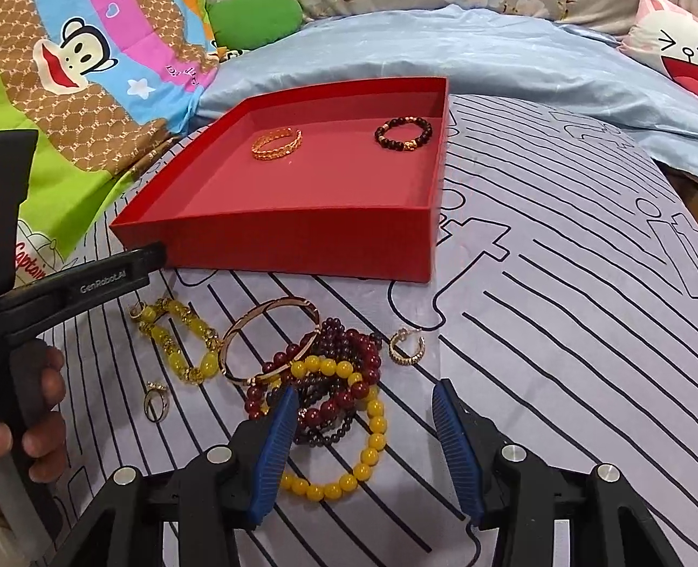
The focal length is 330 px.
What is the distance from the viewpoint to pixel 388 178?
10.02 inches

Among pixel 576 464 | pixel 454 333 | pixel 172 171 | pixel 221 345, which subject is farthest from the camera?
pixel 172 171

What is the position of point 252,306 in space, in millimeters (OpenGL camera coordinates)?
(-59, -13, -197)

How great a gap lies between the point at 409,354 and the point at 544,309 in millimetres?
77

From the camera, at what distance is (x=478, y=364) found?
145mm

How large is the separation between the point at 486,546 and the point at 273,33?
1278 mm

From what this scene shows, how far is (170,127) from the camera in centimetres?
49.4

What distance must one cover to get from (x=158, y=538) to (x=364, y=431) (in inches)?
3.90

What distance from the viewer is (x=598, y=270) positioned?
0.528 ft

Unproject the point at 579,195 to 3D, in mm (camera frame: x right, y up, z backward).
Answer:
(175, 72, -207)

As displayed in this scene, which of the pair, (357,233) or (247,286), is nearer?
(357,233)

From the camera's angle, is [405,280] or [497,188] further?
[497,188]

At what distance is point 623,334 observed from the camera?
132 millimetres

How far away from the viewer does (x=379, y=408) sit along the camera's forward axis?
13.6 centimetres

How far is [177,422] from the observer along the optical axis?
6.09 inches

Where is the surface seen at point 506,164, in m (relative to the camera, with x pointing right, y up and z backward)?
(0.130, 0.101, -0.245)

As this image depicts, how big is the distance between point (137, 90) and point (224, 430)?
2.119 feet

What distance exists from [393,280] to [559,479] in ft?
0.452

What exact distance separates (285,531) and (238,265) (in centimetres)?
15.9

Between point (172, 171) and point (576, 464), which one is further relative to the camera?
point (172, 171)

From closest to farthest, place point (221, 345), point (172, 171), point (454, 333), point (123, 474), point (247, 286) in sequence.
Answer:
1. point (123, 474)
2. point (454, 333)
3. point (221, 345)
4. point (247, 286)
5. point (172, 171)

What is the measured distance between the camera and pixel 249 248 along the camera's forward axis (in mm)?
194

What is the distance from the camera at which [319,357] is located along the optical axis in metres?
0.148
